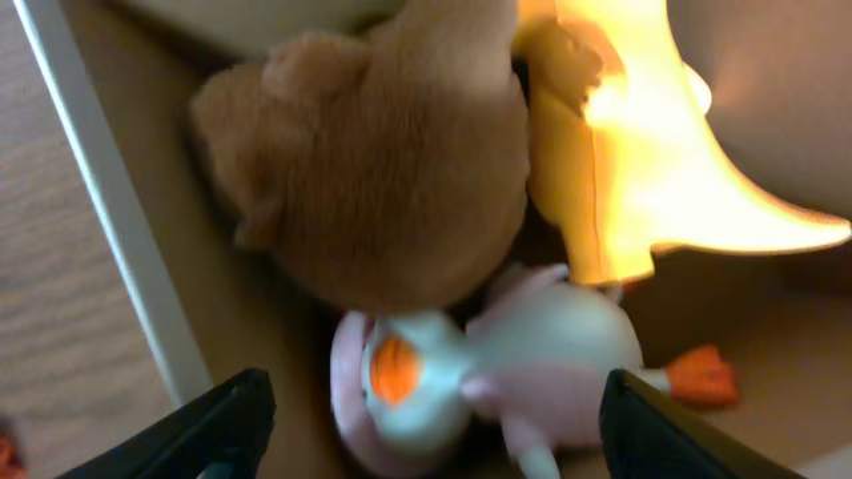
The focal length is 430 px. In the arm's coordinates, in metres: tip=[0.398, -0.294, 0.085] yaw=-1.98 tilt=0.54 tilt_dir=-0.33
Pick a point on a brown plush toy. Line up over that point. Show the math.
Brown plush toy: at (362, 133)
Going straight down, the gripper lands at: (431, 360)
Error right in the picture ≈ -0.017 m
Error up in the picture ≈ 0.061 m
Picture right, in the arm's axes = (cos(yaw), sin(yaw)) = (cos(-1.98), sin(-1.98)) = (-0.398, -0.917)
Picture up, in the arm's axes = (-sin(yaw), cos(yaw)) = (0.917, -0.398)
Move = error right * picture right + error up * picture up = -0.017 * (-0.398, -0.917) + 0.061 * (0.917, -0.398) = (0.063, -0.009) m
New position = tip + move = (0.398, -0.294) + (0.063, -0.009) = (0.461, -0.303) m
Length of the move = sqrt(0.063^2 + (-0.009)^2) = 0.064 m
Lined up before moving (within 0.02 m)? 0.064 >= 0.02, so no
